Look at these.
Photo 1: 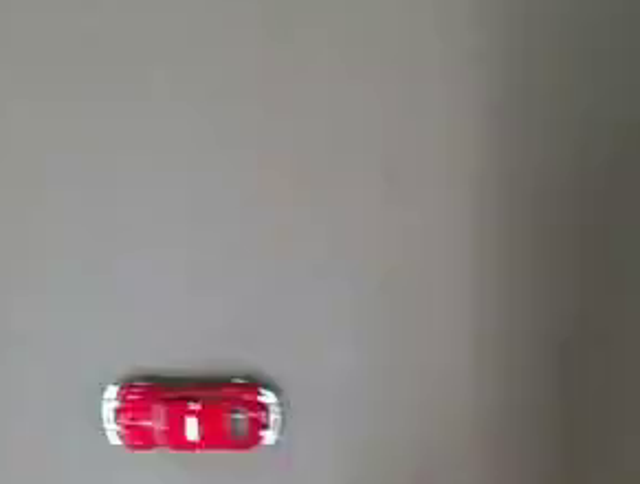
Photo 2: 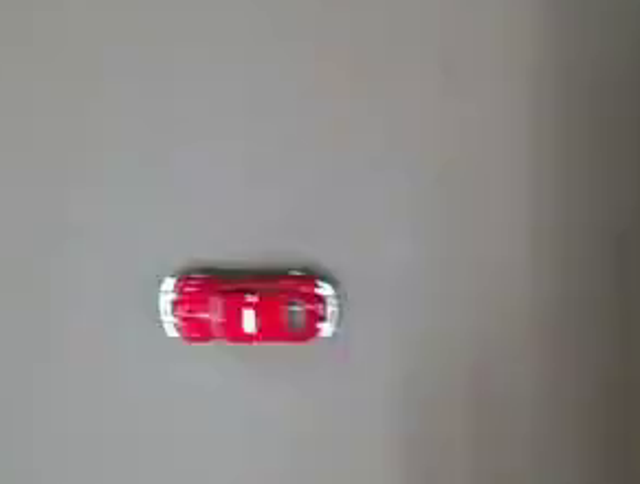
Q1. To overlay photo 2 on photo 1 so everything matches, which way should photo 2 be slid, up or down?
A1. down

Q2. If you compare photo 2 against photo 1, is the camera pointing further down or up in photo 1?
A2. up

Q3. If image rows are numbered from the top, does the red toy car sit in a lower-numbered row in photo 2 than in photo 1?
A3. yes

